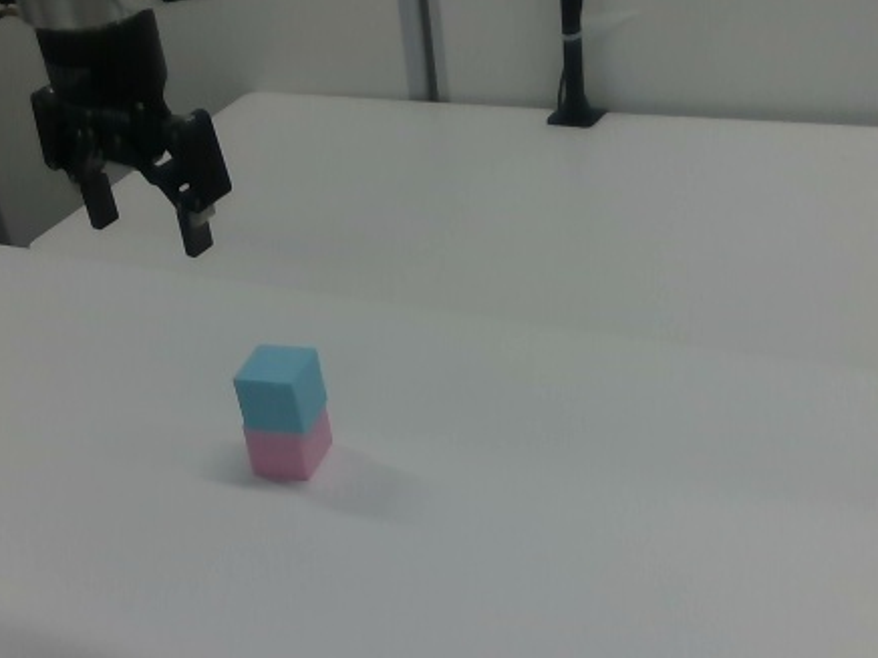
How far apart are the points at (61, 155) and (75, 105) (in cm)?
9.4
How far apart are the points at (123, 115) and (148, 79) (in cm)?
3.3
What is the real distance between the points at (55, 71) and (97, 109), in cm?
3.5
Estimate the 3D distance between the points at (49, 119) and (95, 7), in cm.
13.4
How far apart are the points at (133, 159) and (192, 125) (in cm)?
5.4
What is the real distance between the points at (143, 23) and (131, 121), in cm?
6.5
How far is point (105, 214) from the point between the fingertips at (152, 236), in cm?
4.4
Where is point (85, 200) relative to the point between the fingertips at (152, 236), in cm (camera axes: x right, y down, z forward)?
-4.8, -2.6, 0.2
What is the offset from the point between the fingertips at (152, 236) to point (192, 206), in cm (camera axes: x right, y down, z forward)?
3.8, -1.4, -5.6
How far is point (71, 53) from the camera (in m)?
0.753
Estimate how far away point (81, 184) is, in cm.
87.3
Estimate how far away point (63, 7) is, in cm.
72.9
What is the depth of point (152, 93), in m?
0.785
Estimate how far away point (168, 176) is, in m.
0.809
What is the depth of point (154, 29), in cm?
77.9
